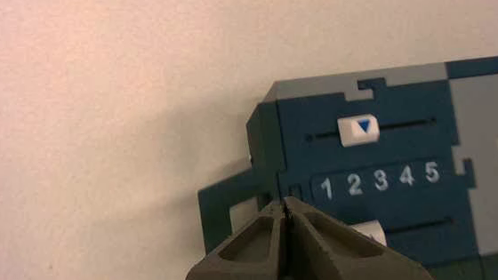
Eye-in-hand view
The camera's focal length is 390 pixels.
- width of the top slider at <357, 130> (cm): 2
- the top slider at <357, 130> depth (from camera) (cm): 19
